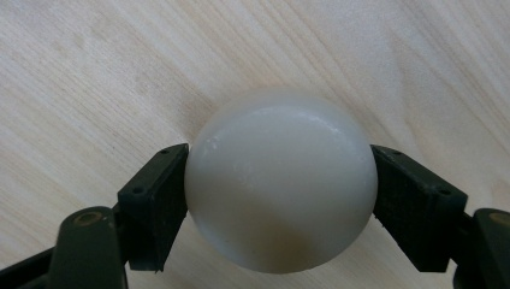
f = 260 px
Question: How wide is the white egg at [282, 172], so I know how far to open the claw?
Answer: around 6.0 centimetres

Question: Report the depth value at the white egg at [282, 172].
Answer: around 7.8 centimetres

